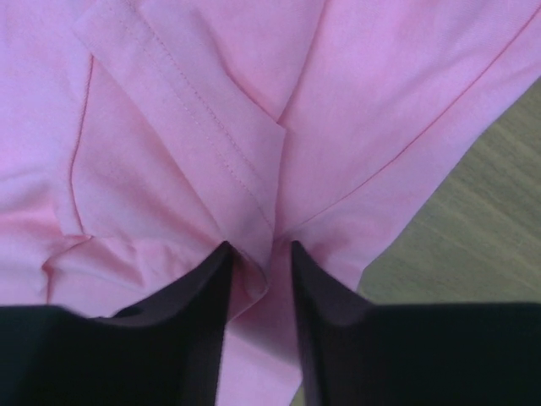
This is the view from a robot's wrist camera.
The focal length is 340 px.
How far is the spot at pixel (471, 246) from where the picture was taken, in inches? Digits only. 6.4
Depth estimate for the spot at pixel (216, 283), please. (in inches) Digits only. 4.5
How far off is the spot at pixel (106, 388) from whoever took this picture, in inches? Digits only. 1.9
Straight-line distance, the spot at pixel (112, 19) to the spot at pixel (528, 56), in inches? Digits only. 6.4
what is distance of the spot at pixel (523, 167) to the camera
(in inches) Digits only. 5.9
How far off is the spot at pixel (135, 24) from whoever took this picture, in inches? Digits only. 5.1
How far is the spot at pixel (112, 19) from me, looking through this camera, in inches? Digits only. 5.1
